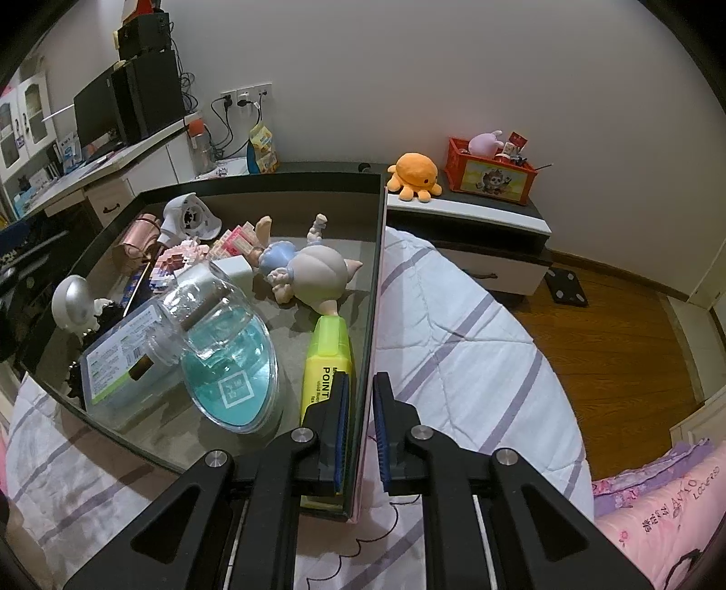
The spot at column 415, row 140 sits 972 mm from the camera.
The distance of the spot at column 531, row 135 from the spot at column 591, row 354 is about 993 mm.
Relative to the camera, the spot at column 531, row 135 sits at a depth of 833 mm.
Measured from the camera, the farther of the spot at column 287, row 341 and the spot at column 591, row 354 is the spot at column 591, row 354.
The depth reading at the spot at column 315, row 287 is 166 mm.
